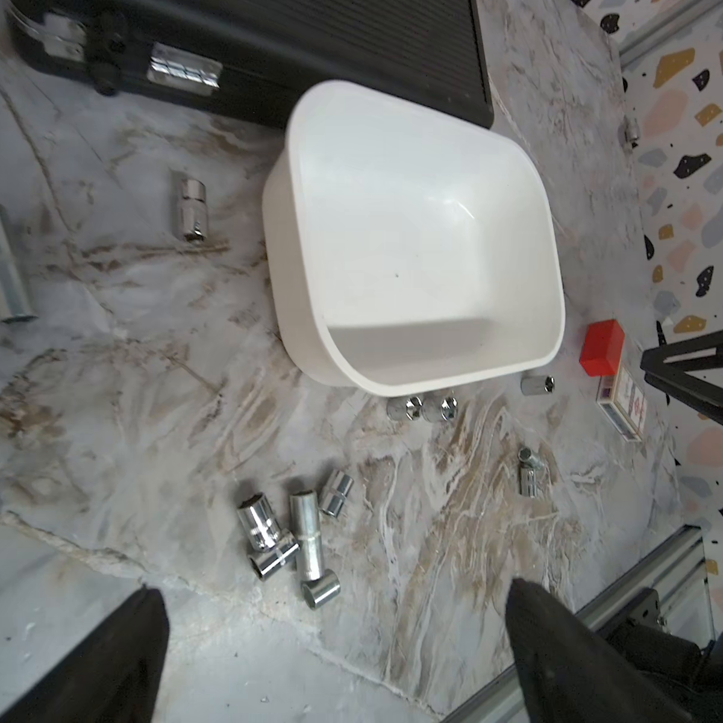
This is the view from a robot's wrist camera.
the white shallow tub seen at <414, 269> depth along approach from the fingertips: 26.9 cm
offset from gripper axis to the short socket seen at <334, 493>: 0.2 cm to the left, 8.9 cm down
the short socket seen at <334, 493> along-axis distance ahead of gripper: 13.5 cm
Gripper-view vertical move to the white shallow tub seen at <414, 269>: up
